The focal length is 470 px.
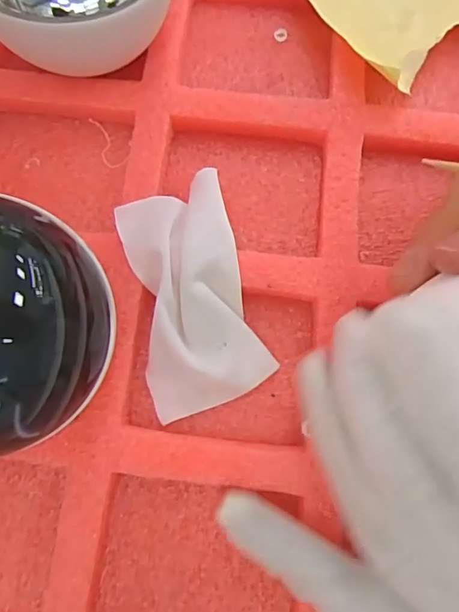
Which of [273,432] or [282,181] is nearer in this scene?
[273,432]

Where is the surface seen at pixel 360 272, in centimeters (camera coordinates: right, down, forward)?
(4.9, -1.3, 17.5)

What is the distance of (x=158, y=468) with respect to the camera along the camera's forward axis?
15.7 centimetres

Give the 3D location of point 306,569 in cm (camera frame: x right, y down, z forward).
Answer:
(2.3, 7.7, 13.9)

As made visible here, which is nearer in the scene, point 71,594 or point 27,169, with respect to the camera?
point 71,594

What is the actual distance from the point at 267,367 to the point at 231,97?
111mm

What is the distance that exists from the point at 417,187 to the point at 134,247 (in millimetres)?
118

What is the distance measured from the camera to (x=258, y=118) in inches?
7.56

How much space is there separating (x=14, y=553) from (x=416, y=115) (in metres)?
0.222

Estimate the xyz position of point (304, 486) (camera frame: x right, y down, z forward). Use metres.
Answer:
(0.025, 0.059, 0.155)

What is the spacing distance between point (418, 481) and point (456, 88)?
0.176m

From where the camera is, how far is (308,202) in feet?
0.634

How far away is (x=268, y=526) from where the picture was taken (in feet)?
0.478

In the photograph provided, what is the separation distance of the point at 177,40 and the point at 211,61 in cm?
1.7

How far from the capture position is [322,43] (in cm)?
21.1

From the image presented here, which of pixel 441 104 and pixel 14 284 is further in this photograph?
pixel 441 104

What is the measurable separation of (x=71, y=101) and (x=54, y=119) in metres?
0.015

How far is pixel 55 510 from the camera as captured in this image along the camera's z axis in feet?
0.541

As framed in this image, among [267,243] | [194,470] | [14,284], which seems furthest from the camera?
[267,243]

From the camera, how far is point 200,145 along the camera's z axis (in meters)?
0.201

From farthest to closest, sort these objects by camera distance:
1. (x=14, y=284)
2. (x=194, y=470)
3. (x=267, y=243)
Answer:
(x=267, y=243), (x=194, y=470), (x=14, y=284)

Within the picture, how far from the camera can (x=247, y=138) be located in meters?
0.202

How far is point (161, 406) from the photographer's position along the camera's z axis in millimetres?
171
